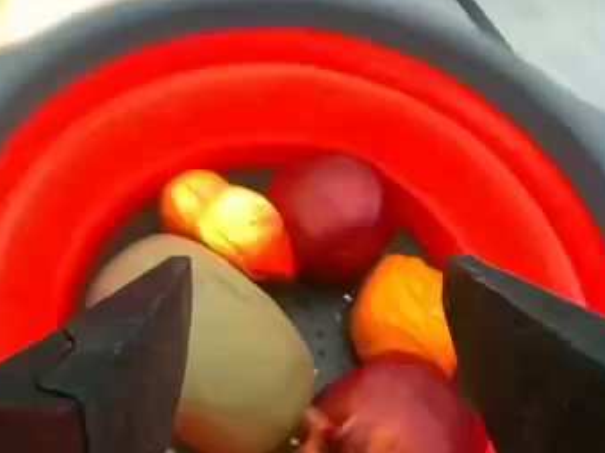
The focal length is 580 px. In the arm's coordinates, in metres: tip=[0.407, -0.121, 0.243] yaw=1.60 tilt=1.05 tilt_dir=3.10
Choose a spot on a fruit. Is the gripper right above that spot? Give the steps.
Fruit: pixel (393, 444)
Going straight down, the gripper lands at: (272, 387)
Error right in the image: about 0.033 m
Error up in the image: about -0.012 m
Image right, in the arm's axes = (cos(yaw), sin(yaw)) = (cos(1.60), sin(1.60)) = (-0.029, 1.000)
Image up, in the arm's axes = (-sin(yaw), cos(yaw)) = (-1.000, -0.029)
Move = error right * image right + error up * image up = 0.033 * (-0.029, 1.000) + (-0.012) * (-1.000, -0.029) = (0.011, 0.033) m
New position = tip + move = (0.407, -0.121) + (0.011, 0.033) = (0.418, -0.088) m
Distance to move = sqrt(0.011^2 + 0.033^2) = 0.035 m
Lined up (within 0.02 m)? 0.035 >= 0.02, so no
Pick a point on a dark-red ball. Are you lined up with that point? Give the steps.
Dark-red ball: pixel (325, 191)
Going straight down, the gripper lands at: (272, 387)
Error right in the image: about 0.018 m
Error up in the image: about 0.066 m
Image right, in the arm's axes = (cos(yaw), sin(yaw)) = (cos(1.60), sin(1.60)) = (-0.029, 1.000)
Image up, in the arm's axes = (-sin(yaw), cos(yaw)) = (-1.000, -0.029)
Move = error right * image right + error up * image up = 0.018 * (-0.029, 1.000) + 0.066 * (-1.000, -0.029) = (-0.067, 0.016) m
New position = tip + move = (0.407, -0.121) + (-0.067, 0.016) = (0.340, -0.105) m
Distance to move = sqrt((-0.067)^2 + 0.016^2) = 0.069 m
Lined up (within 0.02 m)? 0.069 >= 0.02, so no
